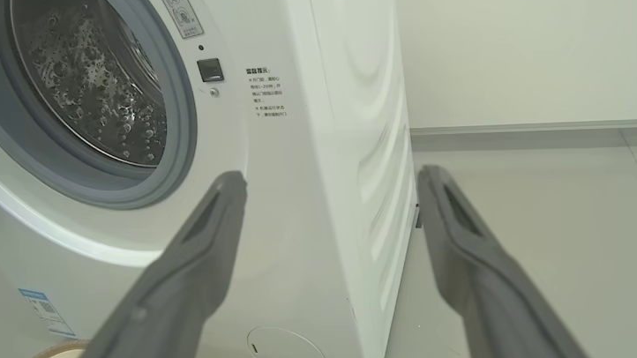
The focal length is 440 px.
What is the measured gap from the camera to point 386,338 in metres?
0.65

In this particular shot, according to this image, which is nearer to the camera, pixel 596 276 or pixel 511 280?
pixel 511 280

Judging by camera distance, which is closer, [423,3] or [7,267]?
[7,267]

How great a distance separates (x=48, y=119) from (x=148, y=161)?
161 millimetres

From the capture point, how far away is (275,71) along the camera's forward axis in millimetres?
359

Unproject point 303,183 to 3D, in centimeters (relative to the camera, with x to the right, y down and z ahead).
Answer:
(-1.3, 0.4, 42.0)

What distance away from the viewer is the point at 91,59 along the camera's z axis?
1.956ft

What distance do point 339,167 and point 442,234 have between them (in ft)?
1.17

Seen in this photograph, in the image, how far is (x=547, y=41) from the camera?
2.838 feet

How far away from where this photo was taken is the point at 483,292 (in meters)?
0.07

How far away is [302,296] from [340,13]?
0.32m

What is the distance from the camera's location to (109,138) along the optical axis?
615 millimetres

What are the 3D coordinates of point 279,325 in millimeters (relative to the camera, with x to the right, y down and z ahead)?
(-47, 179, 564)

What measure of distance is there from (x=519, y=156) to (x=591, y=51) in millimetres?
279

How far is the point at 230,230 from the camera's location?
9.6 centimetres

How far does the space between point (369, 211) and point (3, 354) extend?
0.75 metres

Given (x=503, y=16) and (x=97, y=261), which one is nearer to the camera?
(x=97, y=261)

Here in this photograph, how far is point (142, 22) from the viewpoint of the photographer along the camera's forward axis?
0.39 meters

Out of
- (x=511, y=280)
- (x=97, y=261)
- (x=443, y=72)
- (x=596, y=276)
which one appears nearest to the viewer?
(x=511, y=280)

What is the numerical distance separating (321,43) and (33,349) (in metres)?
0.80

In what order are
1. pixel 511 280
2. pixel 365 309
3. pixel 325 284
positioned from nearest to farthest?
pixel 511 280 → pixel 325 284 → pixel 365 309

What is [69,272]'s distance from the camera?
2.140 feet

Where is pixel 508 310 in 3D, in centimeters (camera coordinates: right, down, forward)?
(3.1, 2.1, 7.1)
